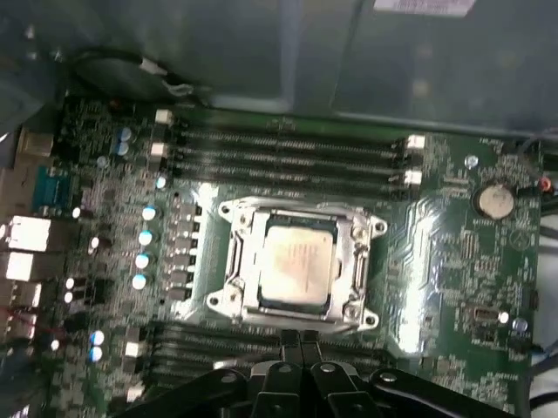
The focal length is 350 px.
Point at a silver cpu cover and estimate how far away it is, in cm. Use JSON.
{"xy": [297, 260], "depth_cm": 20.1}
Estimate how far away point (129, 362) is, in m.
0.190
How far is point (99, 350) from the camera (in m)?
0.201
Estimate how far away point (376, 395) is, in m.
0.103
